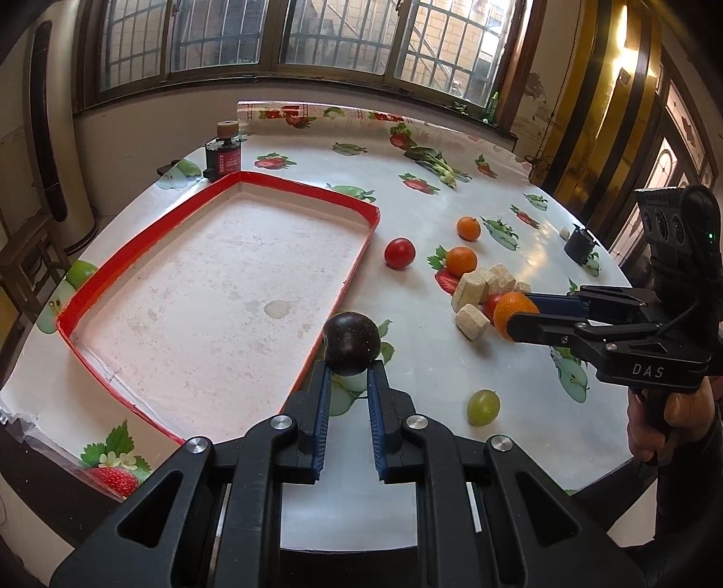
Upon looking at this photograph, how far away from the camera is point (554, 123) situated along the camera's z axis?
1045 mm

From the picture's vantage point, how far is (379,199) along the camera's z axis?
0.399 meters

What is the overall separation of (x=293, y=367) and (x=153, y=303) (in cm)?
13.7

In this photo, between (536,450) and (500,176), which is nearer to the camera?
(536,450)

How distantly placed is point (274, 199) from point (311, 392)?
0.309m

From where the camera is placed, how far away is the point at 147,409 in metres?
0.141

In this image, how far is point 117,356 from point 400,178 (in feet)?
1.642

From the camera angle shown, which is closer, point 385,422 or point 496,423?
point 385,422

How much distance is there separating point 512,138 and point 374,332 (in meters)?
1.672

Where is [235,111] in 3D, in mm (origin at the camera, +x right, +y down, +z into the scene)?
(-579, -955, 1117)

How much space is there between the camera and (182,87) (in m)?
0.961

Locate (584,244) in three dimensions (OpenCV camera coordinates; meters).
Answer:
(0.473, -0.105, 0.400)

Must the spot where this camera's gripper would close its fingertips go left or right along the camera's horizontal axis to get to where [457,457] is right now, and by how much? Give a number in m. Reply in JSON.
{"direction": "right", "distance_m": 0.030}

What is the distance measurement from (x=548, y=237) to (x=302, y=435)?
62.0cm

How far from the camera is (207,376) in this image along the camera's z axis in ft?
0.558

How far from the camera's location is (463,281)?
0.249 m

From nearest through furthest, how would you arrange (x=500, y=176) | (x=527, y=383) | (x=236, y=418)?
1. (x=236, y=418)
2. (x=527, y=383)
3. (x=500, y=176)

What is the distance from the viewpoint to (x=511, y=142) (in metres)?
1.211

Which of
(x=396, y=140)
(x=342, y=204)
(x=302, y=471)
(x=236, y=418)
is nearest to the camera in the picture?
(x=302, y=471)

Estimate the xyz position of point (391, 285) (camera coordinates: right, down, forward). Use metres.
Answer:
(0.043, -0.012, 0.271)

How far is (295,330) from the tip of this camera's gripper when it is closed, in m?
0.092

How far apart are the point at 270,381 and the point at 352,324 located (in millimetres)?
94

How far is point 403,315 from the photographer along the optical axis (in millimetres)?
245

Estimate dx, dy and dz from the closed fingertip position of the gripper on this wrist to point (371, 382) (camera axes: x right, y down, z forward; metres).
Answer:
(0.009, -0.001, -0.025)

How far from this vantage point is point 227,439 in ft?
0.477

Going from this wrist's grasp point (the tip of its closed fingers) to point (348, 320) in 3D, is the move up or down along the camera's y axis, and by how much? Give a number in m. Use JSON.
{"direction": "up", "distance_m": 0.024}
